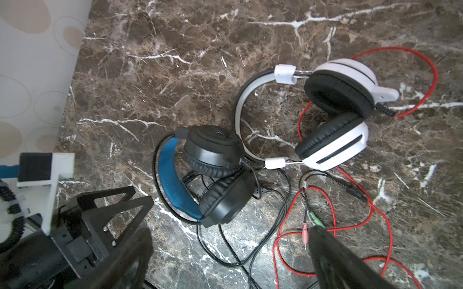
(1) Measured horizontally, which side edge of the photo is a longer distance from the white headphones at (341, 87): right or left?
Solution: left
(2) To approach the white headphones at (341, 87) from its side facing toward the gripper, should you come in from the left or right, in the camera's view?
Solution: left
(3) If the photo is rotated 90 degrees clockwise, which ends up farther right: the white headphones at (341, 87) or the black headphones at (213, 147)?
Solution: the white headphones
